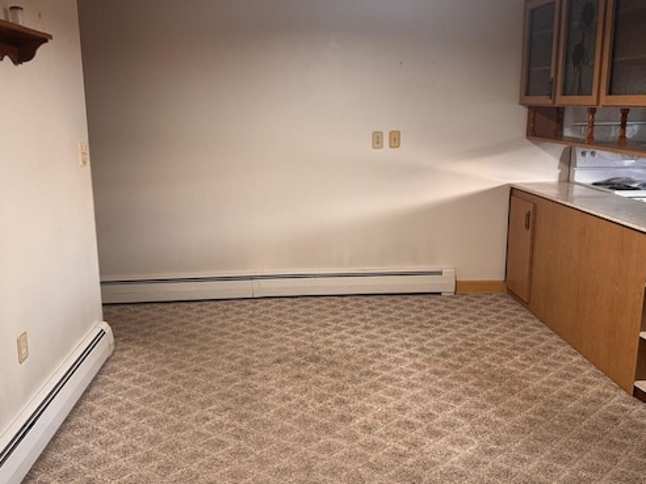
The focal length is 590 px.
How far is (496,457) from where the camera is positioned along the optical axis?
2.51 metres

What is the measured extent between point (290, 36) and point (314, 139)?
76 cm

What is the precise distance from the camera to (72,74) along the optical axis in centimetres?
314

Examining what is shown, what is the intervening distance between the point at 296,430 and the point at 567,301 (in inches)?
75.3

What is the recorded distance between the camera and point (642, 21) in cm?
295

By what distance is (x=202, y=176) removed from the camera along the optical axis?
14.3 feet

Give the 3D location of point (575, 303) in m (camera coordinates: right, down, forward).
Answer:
(1.50, 0.36, 3.52)

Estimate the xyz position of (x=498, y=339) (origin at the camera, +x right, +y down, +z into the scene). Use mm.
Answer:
(1102, 609, 3743)

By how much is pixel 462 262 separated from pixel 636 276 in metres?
1.79

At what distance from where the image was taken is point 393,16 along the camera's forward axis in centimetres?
422

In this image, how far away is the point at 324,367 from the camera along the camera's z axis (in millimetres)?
3341

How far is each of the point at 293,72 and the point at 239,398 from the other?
2.38 meters

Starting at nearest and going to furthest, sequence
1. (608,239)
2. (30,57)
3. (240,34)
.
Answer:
(30,57) < (608,239) < (240,34)

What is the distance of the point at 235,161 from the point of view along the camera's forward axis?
436 centimetres

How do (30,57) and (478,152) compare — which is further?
(478,152)

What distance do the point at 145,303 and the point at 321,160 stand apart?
170cm

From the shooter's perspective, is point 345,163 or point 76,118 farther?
point 345,163

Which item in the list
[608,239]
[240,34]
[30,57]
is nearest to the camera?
[30,57]

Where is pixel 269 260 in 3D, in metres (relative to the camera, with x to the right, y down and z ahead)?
(-0.41, 0.14, 4.55)

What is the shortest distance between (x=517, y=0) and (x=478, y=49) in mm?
425

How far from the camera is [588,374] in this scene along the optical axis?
128 inches

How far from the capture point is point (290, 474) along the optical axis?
240 centimetres

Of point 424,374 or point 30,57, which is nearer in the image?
point 30,57
